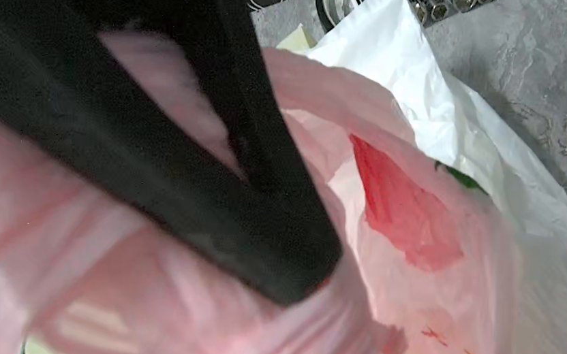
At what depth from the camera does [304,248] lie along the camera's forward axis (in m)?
0.07

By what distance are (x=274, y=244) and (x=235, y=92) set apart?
30 mm

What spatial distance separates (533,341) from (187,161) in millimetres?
305

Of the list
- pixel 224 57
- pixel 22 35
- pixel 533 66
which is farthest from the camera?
pixel 533 66

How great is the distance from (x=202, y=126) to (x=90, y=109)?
0.88 inches

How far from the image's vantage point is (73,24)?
0.07 metres

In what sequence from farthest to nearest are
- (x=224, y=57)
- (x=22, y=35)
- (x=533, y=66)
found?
(x=533, y=66) → (x=224, y=57) → (x=22, y=35)

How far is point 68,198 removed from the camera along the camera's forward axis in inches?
2.65

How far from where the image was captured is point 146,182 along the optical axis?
2.59 inches

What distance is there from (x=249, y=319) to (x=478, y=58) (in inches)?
17.56

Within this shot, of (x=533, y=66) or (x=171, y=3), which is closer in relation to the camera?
(x=171, y=3)

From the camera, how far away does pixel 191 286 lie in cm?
7.0

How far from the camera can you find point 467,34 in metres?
0.47

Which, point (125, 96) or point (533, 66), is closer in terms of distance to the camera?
point (125, 96)

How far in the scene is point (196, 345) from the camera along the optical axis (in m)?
0.07

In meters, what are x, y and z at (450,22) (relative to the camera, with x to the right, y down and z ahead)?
(0.189, -0.164, 0.484)

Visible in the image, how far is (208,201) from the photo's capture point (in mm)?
67

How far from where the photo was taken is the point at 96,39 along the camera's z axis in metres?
0.07

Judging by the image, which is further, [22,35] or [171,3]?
[171,3]

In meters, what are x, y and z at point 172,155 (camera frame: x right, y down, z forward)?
(-0.014, -0.003, 0.067)

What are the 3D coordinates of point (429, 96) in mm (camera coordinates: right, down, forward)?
(114, -59, 337)

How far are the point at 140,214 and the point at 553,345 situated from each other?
30.8cm
